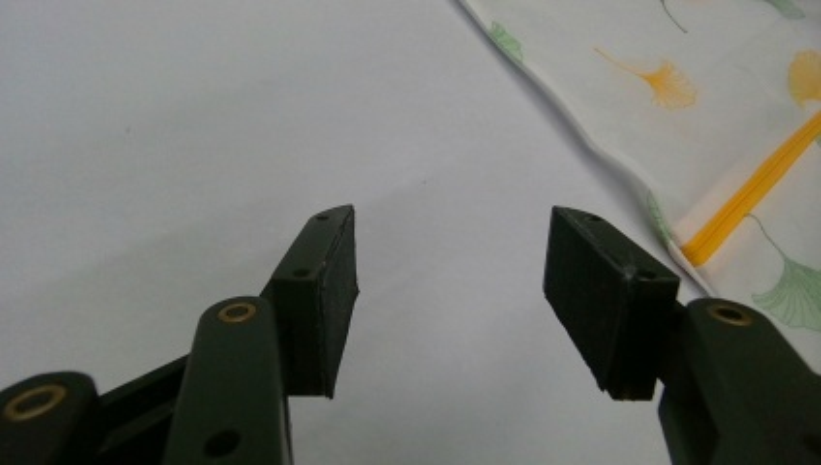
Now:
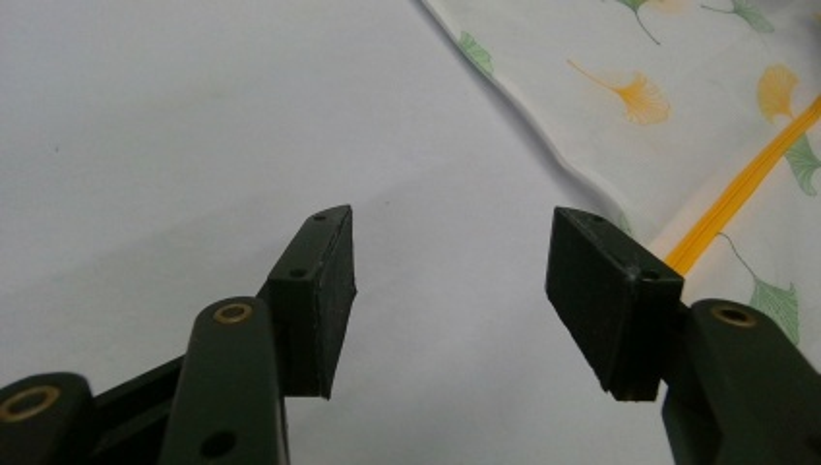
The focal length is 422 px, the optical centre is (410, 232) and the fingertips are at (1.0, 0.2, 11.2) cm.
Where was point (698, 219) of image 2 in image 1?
[726, 201]
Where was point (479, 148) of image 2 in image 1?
[508, 132]
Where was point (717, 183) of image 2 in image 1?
[745, 166]
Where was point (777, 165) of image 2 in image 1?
[808, 149]
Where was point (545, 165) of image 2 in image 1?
[573, 148]
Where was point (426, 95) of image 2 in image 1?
[458, 83]
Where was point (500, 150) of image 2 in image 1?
[529, 134]
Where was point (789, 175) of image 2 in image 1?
[818, 158]
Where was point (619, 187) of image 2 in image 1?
[647, 169]
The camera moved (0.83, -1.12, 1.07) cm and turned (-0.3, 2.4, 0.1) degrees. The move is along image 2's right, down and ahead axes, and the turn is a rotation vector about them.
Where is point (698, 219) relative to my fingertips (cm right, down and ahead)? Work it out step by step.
In image 1: (726, 201)
Lens distortion: small
With the camera's turn undone = (726, 201) rotated by (0.3, -2.4, -0.1) degrees = (699, 199)
Parallax in y = 199 - 219 = -20 px
Pixels from centre = 199 - 232 = -33 px
Depth = (focal length * move down - pixels from centre * move ahead) / parallax = (422 * (-1.12) - (-33) * 1.07) / (-20) = (-472.64 - (-35.31)) / (-20) = -437.33 / (-20) = 21.9 cm
Right of the camera: about 15.1 cm
Down from the camera: about -0.7 cm
From the fingertips = (right, down, depth) - fingertips = (15.1, -0.7, 21.9) - (1.0, 0.2, 11.2) = (14.1, -0.9, 10.7) cm
Is that point where the fingertips would close? no
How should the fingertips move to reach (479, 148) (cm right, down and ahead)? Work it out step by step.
In image 1: (508, 132)
Lens distortion: small
With the camera's turn undone = (508, 132) rotated by (0.3, -2.4, -0.1) degrees = (489, 130)
Parallax in y = 130 - 148 = -18 px
Pixels from centre = 130 - 232 = -102 px
Depth = (focal length * move down - pixels from centre * move ahead) / parallax = (422 * (-1.12) - (-102) * 1.07) / (-18) = (-472.64 - (-109.14)) / (-18) = -363.5 / (-18) = 20.2 cm
Right of the camera = (x - centre x) * depth / focal length = (479 - 410) * 20.2 / 422 = 3.3 cm
Down from the camera = (y - centre y) * depth / focal length = (148 - 232) * 20.2 / 422 = -4.0 cm
From the fingertips = (right, down, depth) - fingertips = (3.3, -4.0, 20.2) - (1.0, 0.2, 11.2) = (2.3, -4.2, 9.0) cm
Is that point where the fingertips would close? no
